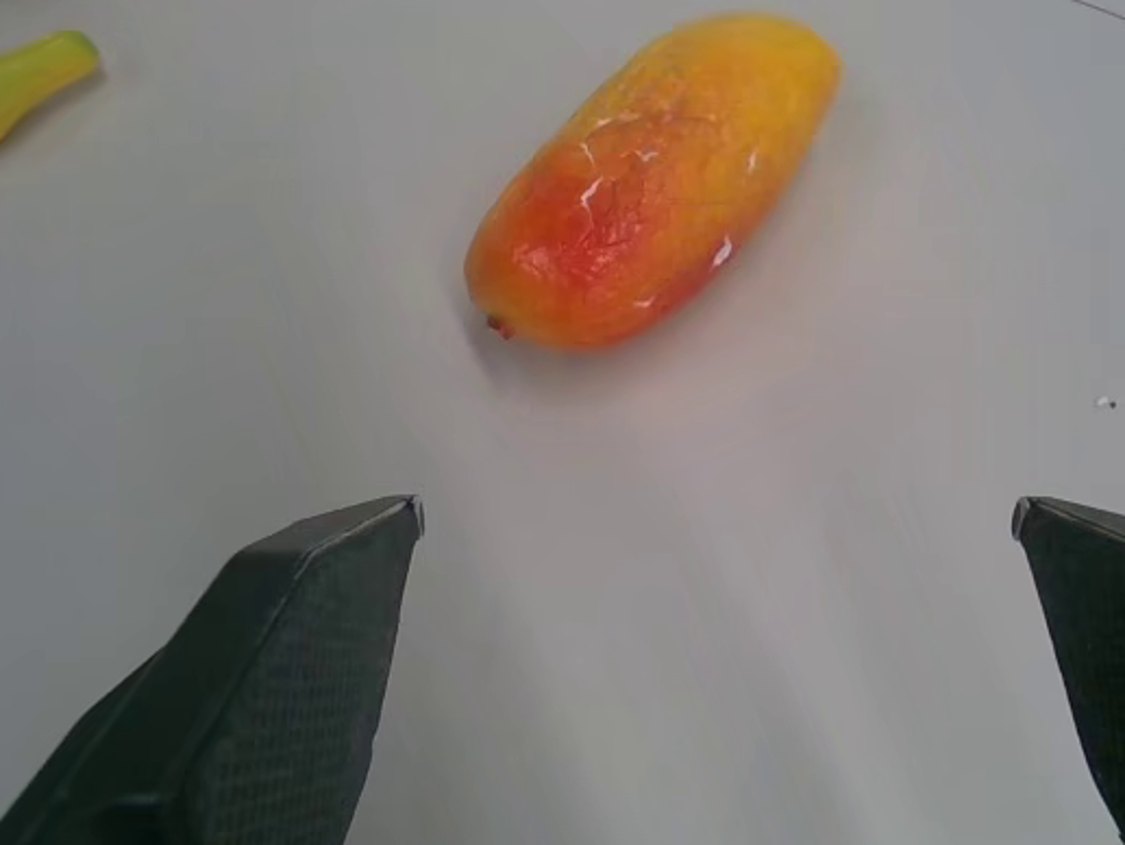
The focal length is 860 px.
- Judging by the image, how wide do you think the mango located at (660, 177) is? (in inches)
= 2.1
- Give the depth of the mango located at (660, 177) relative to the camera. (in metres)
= 0.203
